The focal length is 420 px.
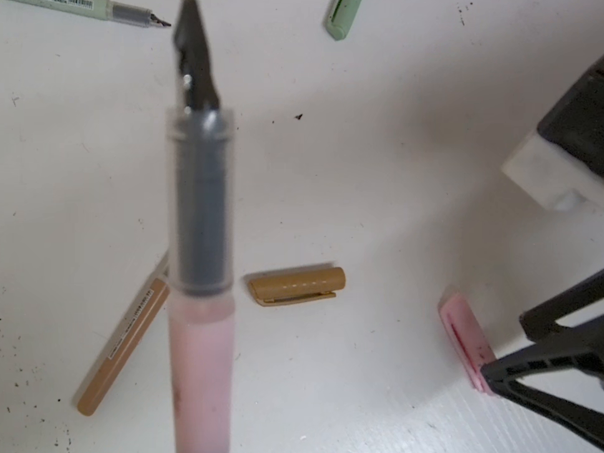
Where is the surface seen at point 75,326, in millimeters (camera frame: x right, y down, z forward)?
(-127, 52, 210)

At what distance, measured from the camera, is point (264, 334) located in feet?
0.79

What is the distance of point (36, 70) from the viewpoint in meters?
0.25

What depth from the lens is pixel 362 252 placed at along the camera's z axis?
0.28 metres

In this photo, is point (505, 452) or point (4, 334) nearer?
point (4, 334)

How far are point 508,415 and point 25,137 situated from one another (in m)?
0.33

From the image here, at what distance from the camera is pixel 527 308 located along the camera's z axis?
299 millimetres

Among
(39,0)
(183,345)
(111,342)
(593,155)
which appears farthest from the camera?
(39,0)

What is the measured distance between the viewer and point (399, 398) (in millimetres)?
256

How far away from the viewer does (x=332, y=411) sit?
0.24 m

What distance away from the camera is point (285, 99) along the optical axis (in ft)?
0.96

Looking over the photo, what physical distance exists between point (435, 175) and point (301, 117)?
0.10 metres

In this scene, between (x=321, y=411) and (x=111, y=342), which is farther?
(x=321, y=411)

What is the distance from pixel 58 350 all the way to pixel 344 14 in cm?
28.3

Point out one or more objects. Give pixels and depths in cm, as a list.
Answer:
- brown cap [296,286]: 24.9 cm
- pink pen [199,375]: 7.1 cm
- brown pen [125,350]: 21.2 cm

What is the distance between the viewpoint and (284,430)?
230 mm

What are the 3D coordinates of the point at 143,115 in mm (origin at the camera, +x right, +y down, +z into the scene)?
(-103, -67, 260)

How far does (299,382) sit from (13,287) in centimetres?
17.2
